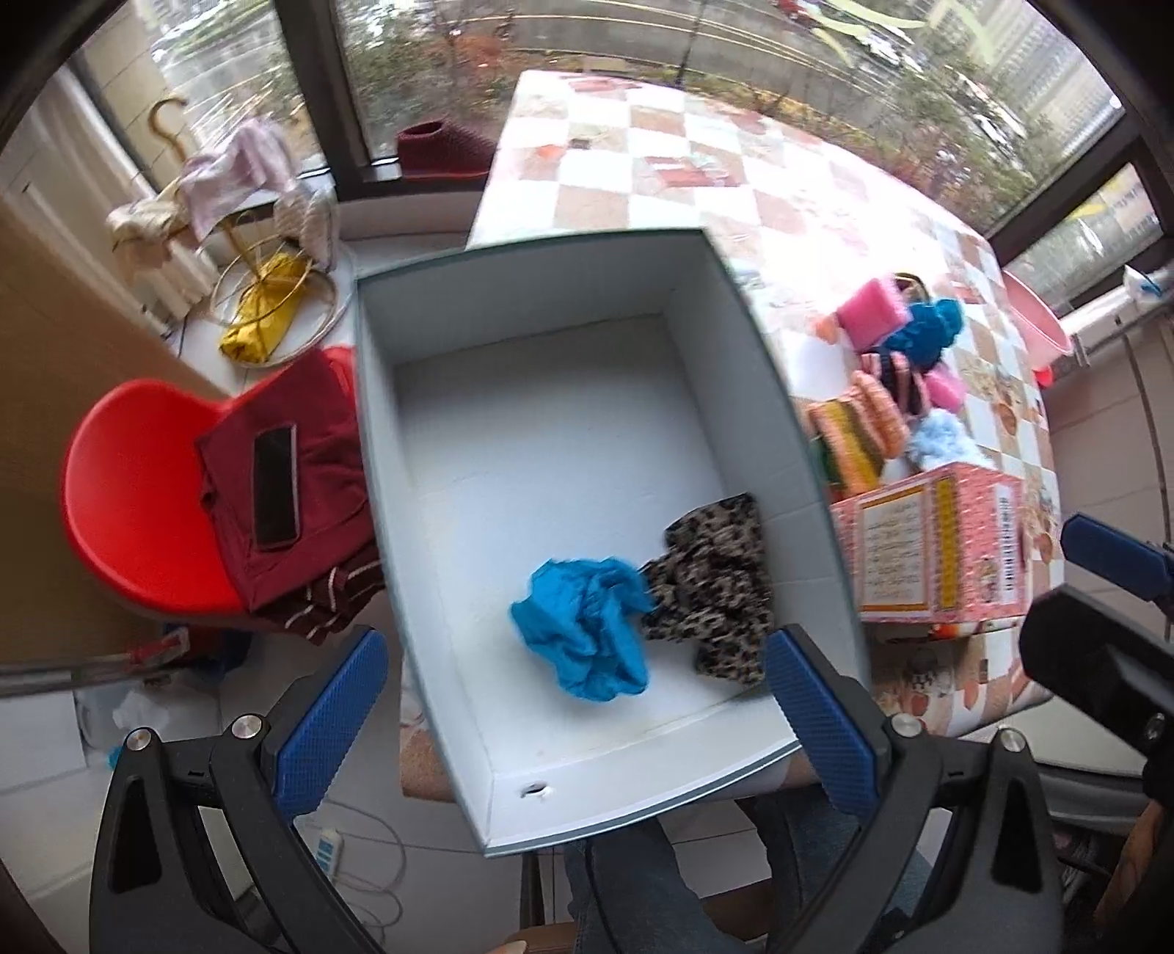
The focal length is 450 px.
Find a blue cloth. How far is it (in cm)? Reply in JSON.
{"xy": [583, 634], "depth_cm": 22.1}
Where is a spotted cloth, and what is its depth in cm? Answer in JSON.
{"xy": [712, 587], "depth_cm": 24.0}
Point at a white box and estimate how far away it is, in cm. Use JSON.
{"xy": [513, 353], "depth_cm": 29.6}
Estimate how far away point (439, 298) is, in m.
0.23
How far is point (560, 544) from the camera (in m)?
0.27
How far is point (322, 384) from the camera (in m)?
0.52
